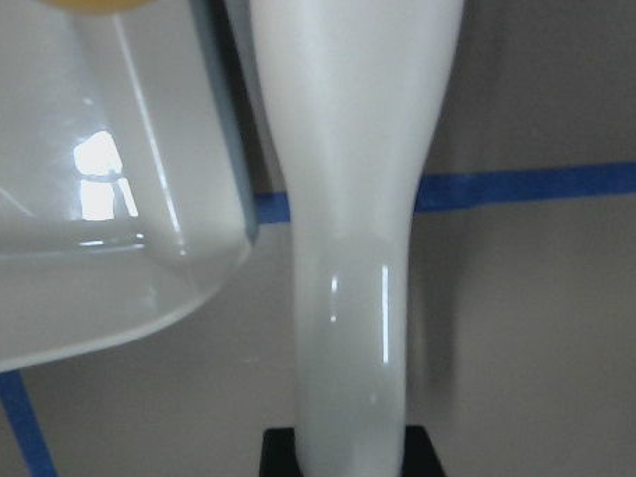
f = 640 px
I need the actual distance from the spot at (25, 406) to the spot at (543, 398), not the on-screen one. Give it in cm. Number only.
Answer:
17.8
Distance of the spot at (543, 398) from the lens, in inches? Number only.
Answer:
8.9
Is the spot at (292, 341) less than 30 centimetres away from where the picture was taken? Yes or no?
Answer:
yes
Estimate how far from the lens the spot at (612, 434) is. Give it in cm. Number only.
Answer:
23.6
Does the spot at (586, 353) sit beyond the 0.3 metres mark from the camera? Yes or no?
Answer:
no
